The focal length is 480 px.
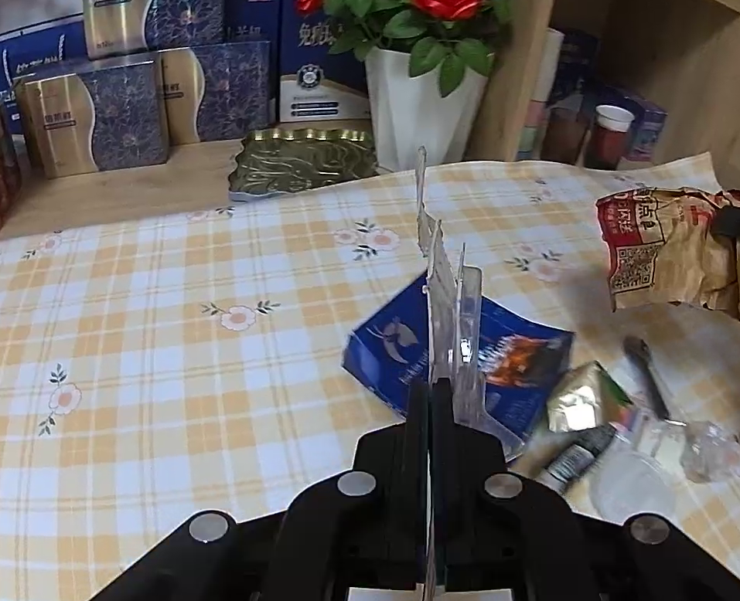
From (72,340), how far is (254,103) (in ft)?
1.557

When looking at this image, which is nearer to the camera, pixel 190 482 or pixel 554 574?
pixel 554 574

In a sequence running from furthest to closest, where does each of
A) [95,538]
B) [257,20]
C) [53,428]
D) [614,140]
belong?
[614,140] > [257,20] > [53,428] > [95,538]

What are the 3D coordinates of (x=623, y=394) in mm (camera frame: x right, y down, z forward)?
(179, 70, 302)

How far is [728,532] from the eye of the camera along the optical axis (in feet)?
0.831

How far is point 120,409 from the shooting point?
1.050 feet

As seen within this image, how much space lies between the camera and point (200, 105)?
657 millimetres

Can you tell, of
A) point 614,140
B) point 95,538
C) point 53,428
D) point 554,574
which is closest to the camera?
point 554,574

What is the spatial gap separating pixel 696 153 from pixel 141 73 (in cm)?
93.6

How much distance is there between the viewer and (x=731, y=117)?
643mm

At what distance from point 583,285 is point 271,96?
0.549 m

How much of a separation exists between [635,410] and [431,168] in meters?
0.401

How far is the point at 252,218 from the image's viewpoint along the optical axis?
50.4 cm

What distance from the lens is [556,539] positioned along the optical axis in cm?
6.3

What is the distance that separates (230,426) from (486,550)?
0.930ft

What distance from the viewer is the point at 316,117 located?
0.775 meters

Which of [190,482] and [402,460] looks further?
[190,482]

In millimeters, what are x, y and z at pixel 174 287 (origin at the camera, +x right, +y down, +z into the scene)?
(-184, -10, 420)

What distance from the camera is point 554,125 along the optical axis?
699 millimetres

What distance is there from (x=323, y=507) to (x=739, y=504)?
38.0 cm

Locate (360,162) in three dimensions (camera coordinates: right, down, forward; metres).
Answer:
(-0.016, -0.201, 0.679)

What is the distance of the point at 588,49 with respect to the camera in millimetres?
800

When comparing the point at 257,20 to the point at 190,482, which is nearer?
the point at 190,482
